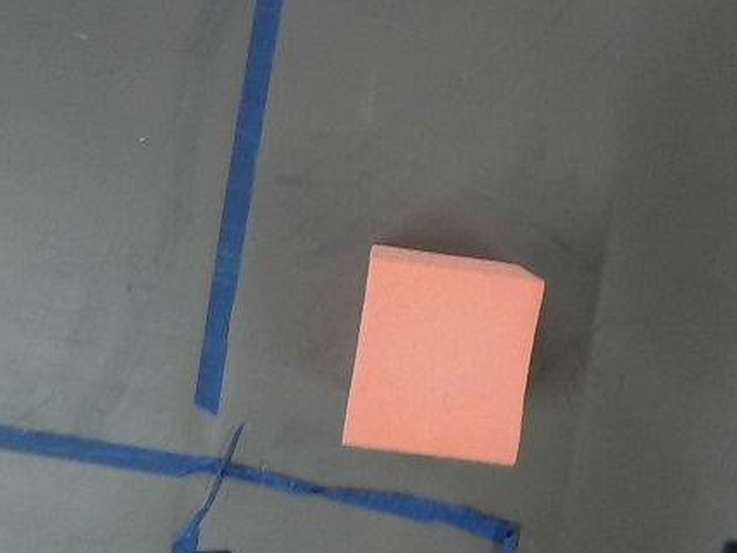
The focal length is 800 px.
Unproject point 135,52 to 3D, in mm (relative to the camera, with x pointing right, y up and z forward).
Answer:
(-89, 86, 312)

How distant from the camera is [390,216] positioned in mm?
319

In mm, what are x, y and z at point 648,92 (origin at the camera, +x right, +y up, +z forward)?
(110, 73, 310)

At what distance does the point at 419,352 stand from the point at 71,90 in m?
0.170

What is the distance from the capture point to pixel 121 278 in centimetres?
32.4

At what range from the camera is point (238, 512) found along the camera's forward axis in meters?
0.336

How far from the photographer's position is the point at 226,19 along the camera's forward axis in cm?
31.0

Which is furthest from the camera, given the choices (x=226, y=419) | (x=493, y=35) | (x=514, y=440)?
(x=226, y=419)

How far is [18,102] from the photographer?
1.036 ft

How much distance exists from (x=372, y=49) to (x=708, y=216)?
0.491ft

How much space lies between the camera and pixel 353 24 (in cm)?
30.9

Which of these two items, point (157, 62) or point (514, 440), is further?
point (157, 62)

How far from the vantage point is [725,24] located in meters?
0.306

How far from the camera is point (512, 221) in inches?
12.53

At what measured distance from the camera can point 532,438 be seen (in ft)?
1.081

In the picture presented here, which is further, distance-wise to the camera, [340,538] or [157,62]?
[340,538]

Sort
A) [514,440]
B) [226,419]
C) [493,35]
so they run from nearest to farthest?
1. [514,440]
2. [493,35]
3. [226,419]

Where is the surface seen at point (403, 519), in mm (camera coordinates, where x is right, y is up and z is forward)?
(15, -102, 335)

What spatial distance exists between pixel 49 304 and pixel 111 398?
0.045 meters

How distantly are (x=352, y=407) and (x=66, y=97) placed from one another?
16.4 centimetres

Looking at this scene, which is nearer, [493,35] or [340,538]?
[493,35]

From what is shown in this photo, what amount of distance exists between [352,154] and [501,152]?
0.059m

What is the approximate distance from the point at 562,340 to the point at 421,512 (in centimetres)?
9.3
